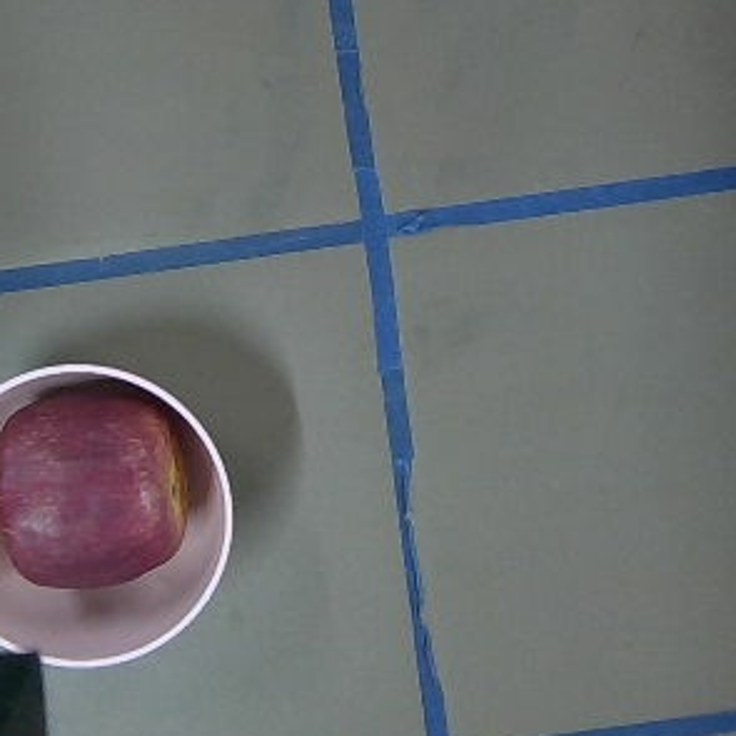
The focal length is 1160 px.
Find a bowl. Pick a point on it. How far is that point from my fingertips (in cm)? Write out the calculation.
Where the fingertips would meet: pixel (390, 672), depth: about 16.0 cm
Bowl: pixel (81, 627), depth: about 48.6 cm
Ahead = object depth - fingertip depth = 48.6 - 16.0 = 32.6 cm
Right of the fingertips: about -10.5 cm
Down from the fingertips: about 9.8 cm
Straight-line distance = sqrt(ahead^2 + right^2 + down^2) = sqrt(32.6^2 + (-10.5)^2 + 9.8^2) = 35.6 cm
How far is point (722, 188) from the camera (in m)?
0.502
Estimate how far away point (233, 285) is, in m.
0.506
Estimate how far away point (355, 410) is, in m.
0.510
